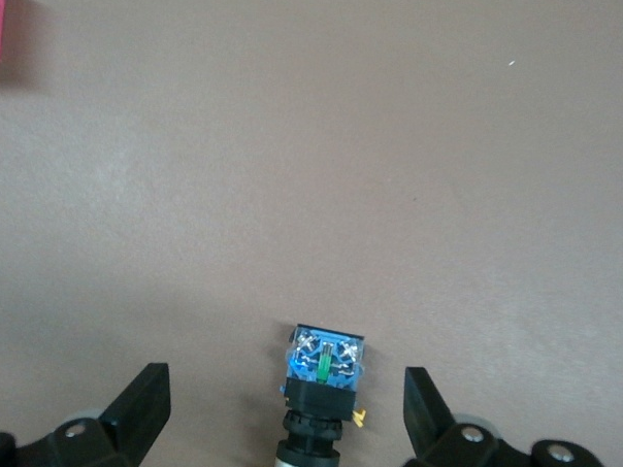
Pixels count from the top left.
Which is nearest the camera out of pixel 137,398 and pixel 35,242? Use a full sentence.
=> From the camera's viewpoint, the closer of pixel 137,398 and pixel 35,242 is pixel 137,398.
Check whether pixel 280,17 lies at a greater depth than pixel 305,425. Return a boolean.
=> True
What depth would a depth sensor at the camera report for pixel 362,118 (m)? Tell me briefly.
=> The camera depth at pixel 362,118 is 0.238 m.
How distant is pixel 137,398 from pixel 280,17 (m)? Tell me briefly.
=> The 3D distance between pixel 280,17 and pixel 137,398 comes to 0.232 m.
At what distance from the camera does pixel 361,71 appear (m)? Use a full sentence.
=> From the viewpoint of this photo, pixel 361,71 is 0.244 m away.
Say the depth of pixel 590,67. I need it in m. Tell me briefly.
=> The camera sees pixel 590,67 at a depth of 0.243 m.
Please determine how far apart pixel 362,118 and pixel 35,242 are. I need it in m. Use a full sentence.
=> A string stretched from pixel 362,118 to pixel 35,242 would measure 0.200 m.
